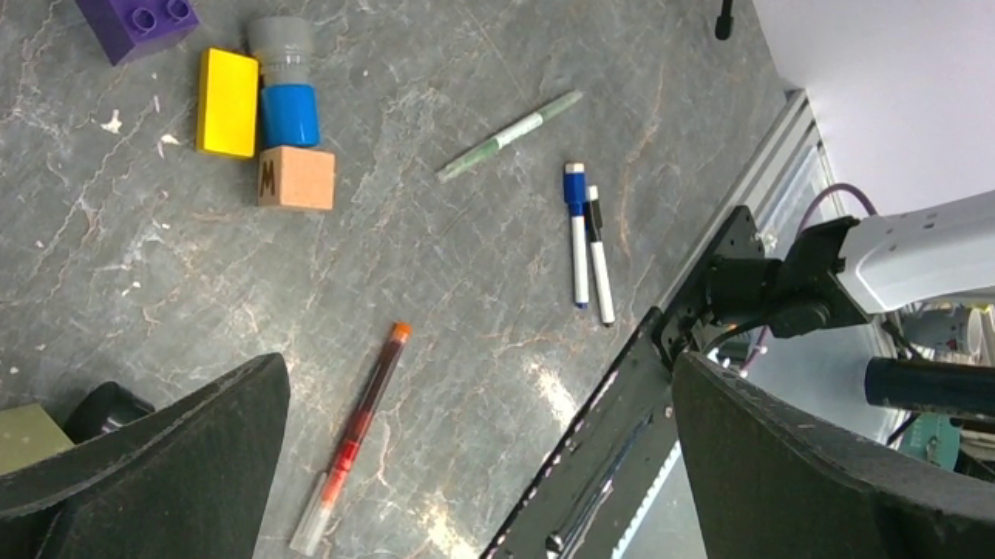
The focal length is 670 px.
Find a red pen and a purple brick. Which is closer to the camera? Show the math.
Red pen: pixel (315, 518), depth ≈ 37.4 cm
Purple brick: pixel (133, 3), depth ≈ 27.8 cm
Comparison: 27.8 < 37.4
Answer: purple brick
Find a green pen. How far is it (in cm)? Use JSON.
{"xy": [561, 104], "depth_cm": 50.0}
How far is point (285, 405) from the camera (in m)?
0.146
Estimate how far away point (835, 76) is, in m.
0.746
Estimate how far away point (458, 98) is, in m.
0.442
